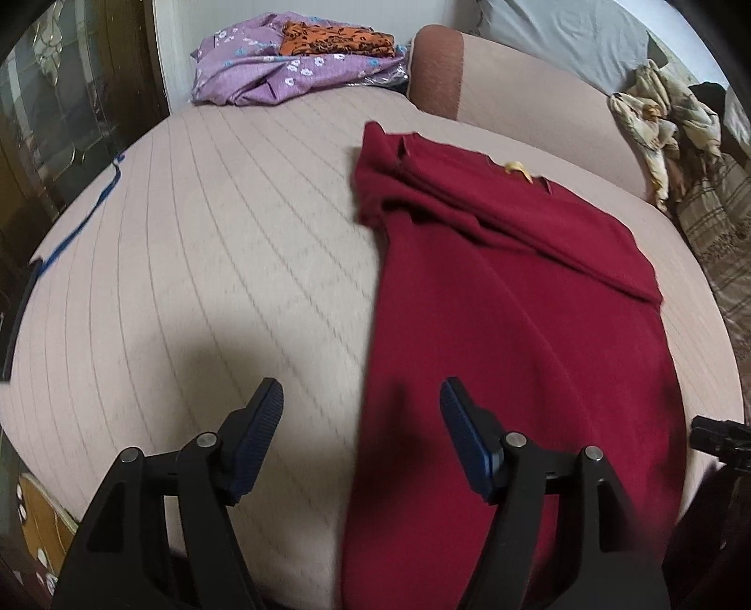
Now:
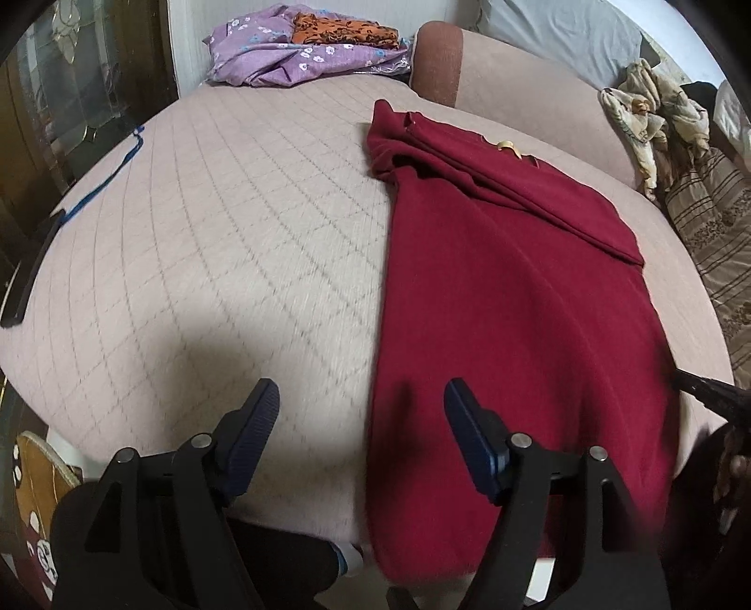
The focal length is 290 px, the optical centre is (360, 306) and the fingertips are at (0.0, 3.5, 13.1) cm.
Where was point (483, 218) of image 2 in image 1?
[485, 270]
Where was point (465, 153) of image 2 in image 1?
[467, 187]
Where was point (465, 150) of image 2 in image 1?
[467, 182]
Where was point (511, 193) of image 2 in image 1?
[519, 233]
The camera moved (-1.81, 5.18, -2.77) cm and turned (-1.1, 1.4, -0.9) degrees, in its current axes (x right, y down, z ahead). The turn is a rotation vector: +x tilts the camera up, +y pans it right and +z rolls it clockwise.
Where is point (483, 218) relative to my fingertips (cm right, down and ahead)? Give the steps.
Same point in image 1: (485, 270)
Lens distortion: too large to triangulate
Depth by eye ~ 21.6 cm
Right of the camera ~ 10.1 cm
Down from the camera ~ -7.3 cm
Offset = (right, down, depth) - fingertips = (10.1, -7.3, 21.6) - (0.0, 3.5, 13.1) = (10.1, -10.8, 8.5) cm
Between the fingers? no
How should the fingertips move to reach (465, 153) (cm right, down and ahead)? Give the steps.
Same point in image 1: (467, 187)
Lens distortion: too large to triangulate
Depth by eye ~ 25.3 cm
Right of the camera ~ 10.7 cm
Down from the camera ~ -15.7 cm
Offset = (right, down, depth) - fingertips = (10.7, -15.7, 25.3) - (0.0, 3.5, 13.1) = (10.7, -19.2, 12.2) cm
Between the fingers? no
